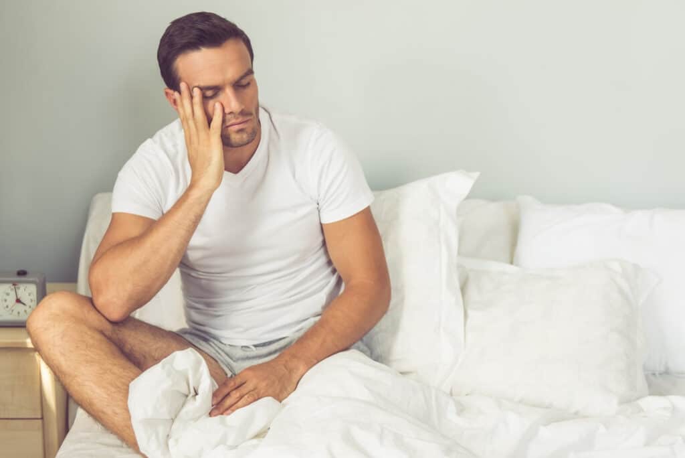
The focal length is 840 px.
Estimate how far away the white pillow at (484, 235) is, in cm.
218.4
